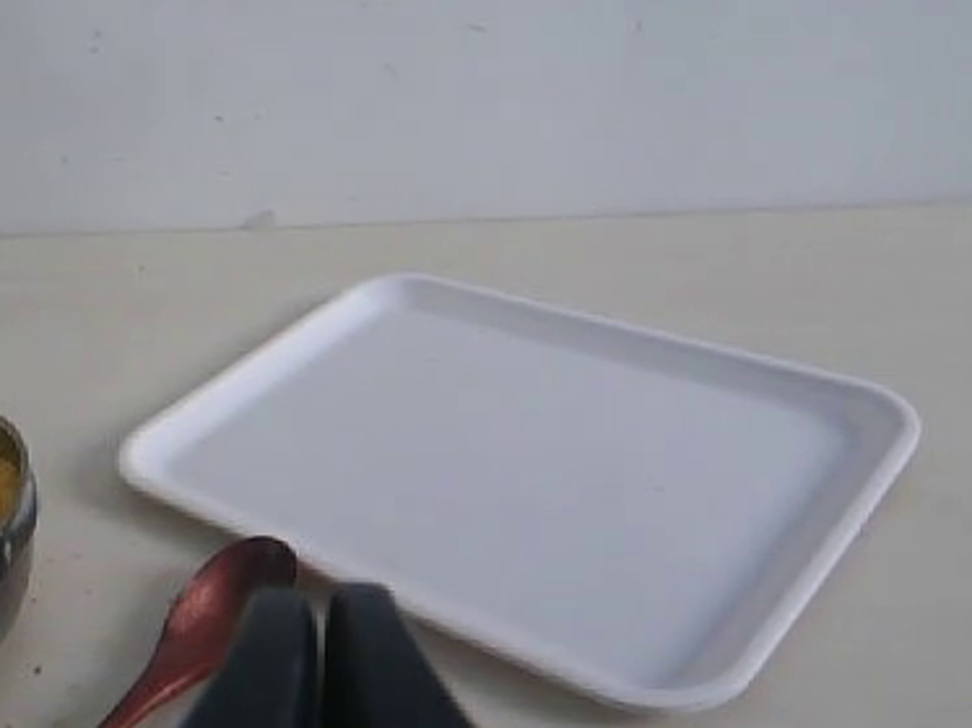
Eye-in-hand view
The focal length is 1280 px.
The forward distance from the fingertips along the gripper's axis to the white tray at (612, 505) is 12 in.
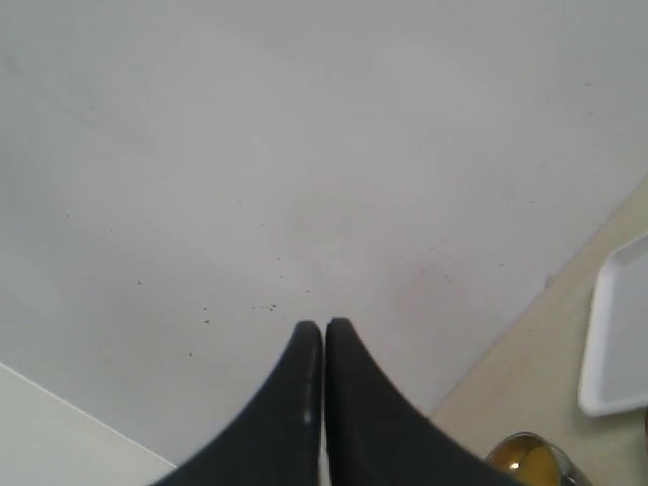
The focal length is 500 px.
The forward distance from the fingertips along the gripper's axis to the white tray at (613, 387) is 10 in.
